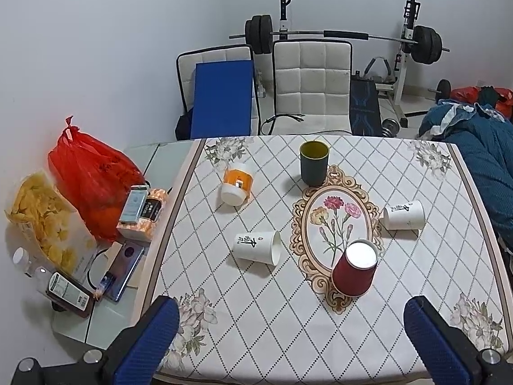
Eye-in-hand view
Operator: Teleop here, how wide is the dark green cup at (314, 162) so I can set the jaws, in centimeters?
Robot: 6.9 cm
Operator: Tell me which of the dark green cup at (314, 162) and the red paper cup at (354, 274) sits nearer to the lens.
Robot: the red paper cup
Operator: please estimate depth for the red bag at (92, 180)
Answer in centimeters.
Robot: 57.6 cm
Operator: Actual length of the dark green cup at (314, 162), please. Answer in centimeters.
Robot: 12.2 cm
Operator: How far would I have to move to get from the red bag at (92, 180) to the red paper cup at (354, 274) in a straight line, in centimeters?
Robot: 66.3 cm
